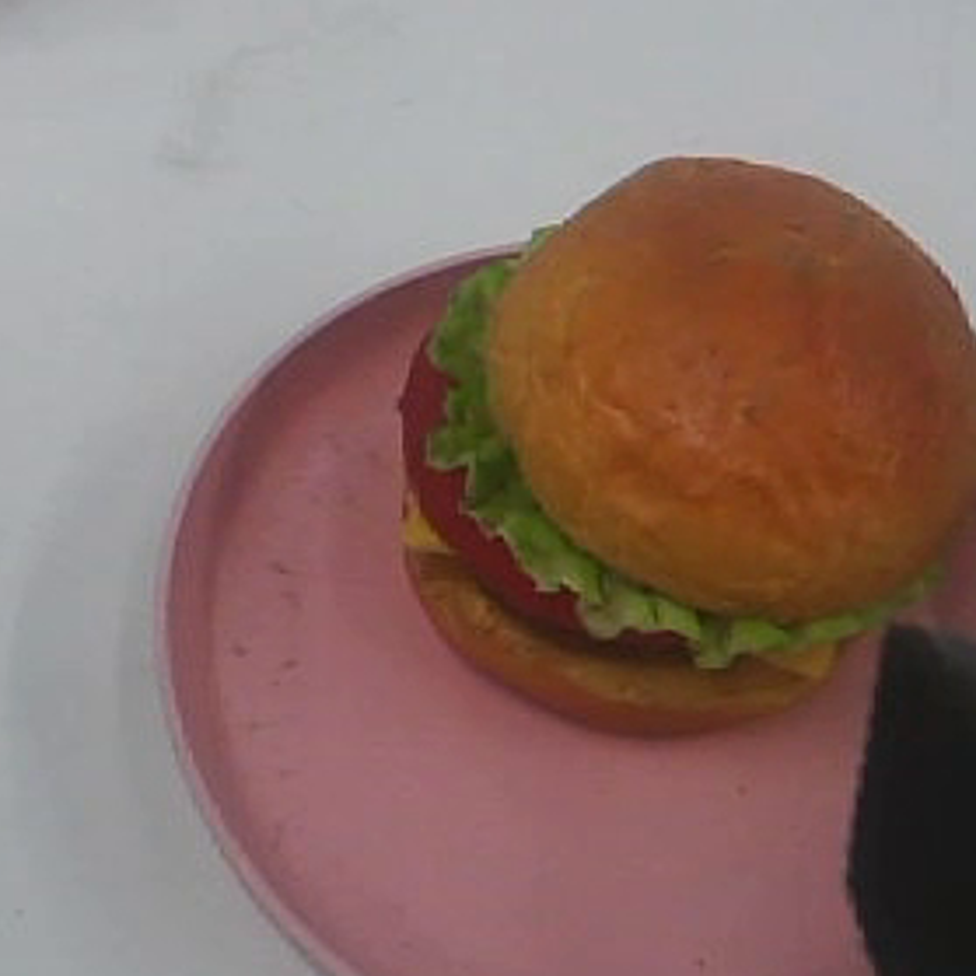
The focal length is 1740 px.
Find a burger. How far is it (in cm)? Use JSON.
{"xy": [701, 414], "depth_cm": 32.3}
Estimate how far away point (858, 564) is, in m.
0.326
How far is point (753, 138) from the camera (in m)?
0.511
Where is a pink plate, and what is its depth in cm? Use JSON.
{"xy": [599, 918], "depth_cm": 35.3}
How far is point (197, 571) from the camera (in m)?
0.392
